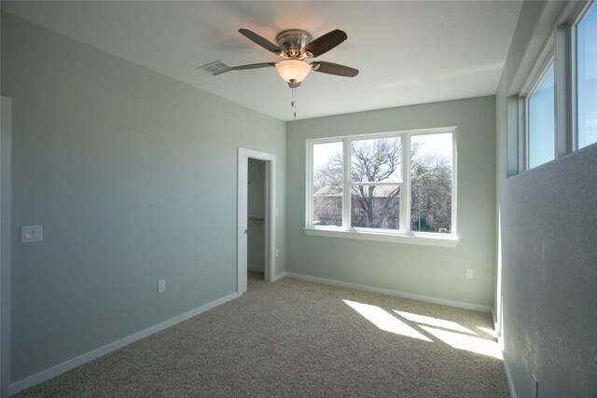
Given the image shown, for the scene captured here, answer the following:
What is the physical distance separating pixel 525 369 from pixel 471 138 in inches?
111

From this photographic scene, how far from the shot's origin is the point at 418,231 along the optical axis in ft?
13.7

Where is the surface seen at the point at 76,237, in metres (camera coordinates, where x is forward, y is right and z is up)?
(2.46, -1.81, -0.31)

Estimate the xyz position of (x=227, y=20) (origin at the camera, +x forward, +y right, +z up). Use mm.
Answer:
(2131, -501, 1258)

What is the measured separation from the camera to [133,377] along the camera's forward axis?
231cm

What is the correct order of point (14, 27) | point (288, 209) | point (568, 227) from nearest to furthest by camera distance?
point (568, 227) → point (14, 27) → point (288, 209)

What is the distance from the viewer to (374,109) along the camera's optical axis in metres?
4.36

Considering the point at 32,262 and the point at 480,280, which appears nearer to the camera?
the point at 32,262

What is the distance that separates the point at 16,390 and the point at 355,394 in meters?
2.37

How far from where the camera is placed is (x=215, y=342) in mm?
2871

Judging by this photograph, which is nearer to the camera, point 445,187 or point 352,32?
point 352,32

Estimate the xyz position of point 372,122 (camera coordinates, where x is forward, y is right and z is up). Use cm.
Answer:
(441, 108, 111)

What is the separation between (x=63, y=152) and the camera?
2.38m

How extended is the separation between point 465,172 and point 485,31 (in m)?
1.92

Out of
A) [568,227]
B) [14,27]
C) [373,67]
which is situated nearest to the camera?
[568,227]

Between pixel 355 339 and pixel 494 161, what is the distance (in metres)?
2.62

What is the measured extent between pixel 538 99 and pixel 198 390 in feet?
10.0

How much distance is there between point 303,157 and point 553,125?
3648mm

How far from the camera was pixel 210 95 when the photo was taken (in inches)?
146

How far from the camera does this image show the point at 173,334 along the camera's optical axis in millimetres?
3043

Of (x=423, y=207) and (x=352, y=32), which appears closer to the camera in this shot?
(x=352, y=32)

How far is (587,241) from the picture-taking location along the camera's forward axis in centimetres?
89

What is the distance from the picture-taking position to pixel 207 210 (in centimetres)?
370
